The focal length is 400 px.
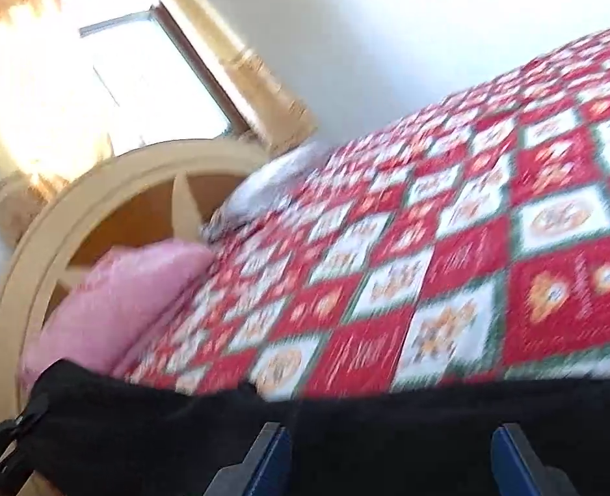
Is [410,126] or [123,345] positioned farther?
[410,126]

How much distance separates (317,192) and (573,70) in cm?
70.2

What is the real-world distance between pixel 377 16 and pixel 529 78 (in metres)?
1.544

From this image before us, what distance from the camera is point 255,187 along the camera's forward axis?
146.8cm

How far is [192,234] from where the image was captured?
1.554 meters

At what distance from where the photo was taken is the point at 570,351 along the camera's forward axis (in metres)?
0.163

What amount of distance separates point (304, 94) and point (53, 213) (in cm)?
182.5

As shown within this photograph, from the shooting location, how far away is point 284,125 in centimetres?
200.8

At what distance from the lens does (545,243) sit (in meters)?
0.253

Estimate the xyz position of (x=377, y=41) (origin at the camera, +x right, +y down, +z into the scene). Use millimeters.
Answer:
(364, -1268, 2171)

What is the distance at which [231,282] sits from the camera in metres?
0.811

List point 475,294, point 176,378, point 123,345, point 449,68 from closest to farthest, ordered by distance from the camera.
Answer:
point 475,294, point 176,378, point 123,345, point 449,68

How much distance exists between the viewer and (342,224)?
626 mm

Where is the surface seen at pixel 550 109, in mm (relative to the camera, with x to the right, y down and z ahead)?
(346, -226, 492)

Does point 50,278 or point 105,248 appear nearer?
point 50,278

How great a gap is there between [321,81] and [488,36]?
1060mm

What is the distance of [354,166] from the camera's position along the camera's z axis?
1016mm

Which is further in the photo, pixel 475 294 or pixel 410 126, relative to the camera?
pixel 410 126

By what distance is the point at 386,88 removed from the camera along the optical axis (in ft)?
7.578

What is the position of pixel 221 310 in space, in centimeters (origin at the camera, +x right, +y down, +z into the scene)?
(-14.5, 10.1, 67.3)

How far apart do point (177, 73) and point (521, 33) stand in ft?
6.093

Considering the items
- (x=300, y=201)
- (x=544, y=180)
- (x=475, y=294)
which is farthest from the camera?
(x=300, y=201)

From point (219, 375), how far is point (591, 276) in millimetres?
385
